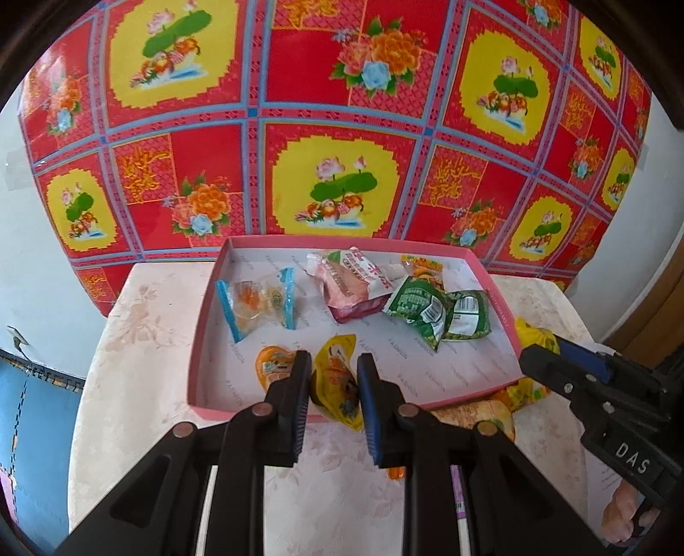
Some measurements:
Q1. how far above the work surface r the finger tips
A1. 65 mm

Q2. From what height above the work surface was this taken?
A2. 184 mm

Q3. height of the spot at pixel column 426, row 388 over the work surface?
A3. 0 mm

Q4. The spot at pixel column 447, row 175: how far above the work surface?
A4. 114 mm

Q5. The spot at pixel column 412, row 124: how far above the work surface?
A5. 154 mm

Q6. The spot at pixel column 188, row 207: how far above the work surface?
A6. 64 mm

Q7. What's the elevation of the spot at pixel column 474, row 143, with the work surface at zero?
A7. 154 mm

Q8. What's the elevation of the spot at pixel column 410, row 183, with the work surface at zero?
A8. 97 mm

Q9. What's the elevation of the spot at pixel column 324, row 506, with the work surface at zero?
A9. 0 mm

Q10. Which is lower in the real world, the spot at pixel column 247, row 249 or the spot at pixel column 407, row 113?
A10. The spot at pixel column 247, row 249

